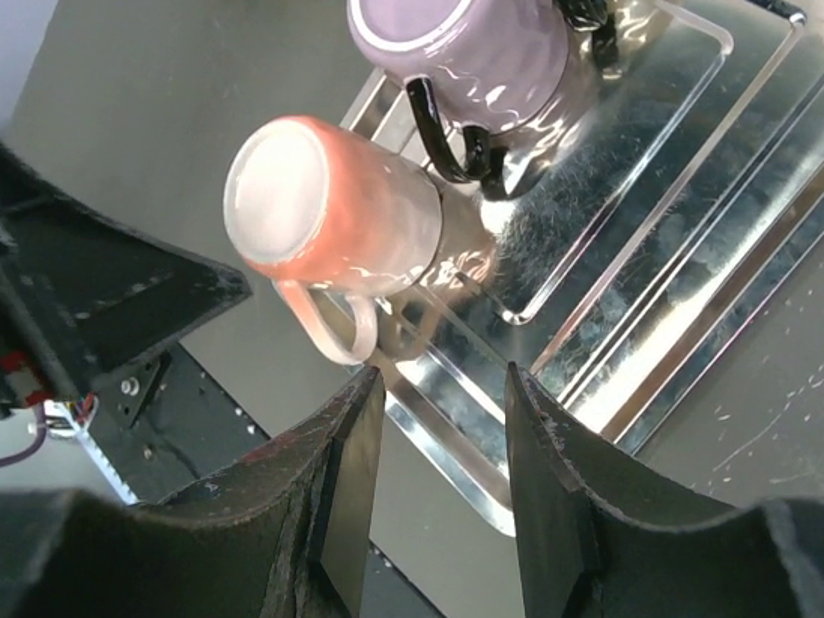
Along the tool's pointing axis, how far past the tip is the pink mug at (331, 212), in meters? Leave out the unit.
0.125

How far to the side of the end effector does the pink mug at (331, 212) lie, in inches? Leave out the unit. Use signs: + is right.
-2.1

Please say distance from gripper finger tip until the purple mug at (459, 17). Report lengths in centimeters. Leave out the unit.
17.2

